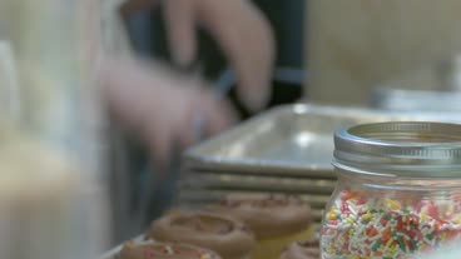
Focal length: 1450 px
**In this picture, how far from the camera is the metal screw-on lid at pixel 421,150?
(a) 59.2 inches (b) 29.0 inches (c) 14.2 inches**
(b)

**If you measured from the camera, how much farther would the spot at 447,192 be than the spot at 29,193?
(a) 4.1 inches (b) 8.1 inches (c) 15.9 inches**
(b)

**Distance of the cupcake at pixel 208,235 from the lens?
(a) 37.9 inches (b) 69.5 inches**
(a)

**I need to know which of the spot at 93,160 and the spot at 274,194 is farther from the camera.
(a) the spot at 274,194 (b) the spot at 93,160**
(a)

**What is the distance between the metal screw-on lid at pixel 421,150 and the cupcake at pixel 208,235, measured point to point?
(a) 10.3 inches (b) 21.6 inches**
(a)

